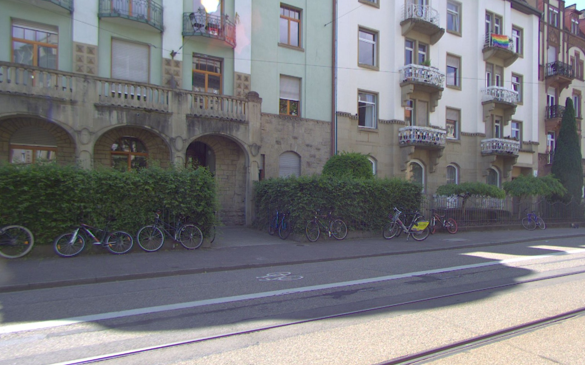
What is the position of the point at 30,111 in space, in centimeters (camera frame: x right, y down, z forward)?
(-824, -215, 1205)

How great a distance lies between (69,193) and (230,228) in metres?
6.17

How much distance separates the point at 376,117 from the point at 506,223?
344 inches

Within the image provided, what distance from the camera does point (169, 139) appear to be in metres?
14.1

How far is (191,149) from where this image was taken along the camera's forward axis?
17.7 metres

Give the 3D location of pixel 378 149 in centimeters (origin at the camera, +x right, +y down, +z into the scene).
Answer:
(502, -186, 2186)

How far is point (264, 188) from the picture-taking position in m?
14.6

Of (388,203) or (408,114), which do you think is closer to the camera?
(388,203)

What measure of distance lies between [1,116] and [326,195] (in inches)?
437

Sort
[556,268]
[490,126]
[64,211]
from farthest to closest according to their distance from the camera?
[490,126] > [64,211] > [556,268]

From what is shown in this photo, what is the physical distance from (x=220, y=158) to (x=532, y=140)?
25.6 metres

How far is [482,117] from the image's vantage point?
2585cm

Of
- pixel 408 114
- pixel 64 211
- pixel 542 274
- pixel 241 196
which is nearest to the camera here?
pixel 542 274

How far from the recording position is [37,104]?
12.1 metres

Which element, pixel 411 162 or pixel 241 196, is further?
pixel 411 162

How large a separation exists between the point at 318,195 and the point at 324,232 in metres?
1.24

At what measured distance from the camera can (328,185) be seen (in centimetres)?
1271

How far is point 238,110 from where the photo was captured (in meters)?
17.1

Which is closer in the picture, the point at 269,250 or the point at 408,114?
the point at 269,250

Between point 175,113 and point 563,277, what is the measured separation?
1273 centimetres

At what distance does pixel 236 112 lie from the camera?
15403 mm

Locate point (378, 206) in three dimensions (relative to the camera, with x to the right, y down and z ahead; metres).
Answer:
(3.19, 0.87, 13.82)

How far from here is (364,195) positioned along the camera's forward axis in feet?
44.1
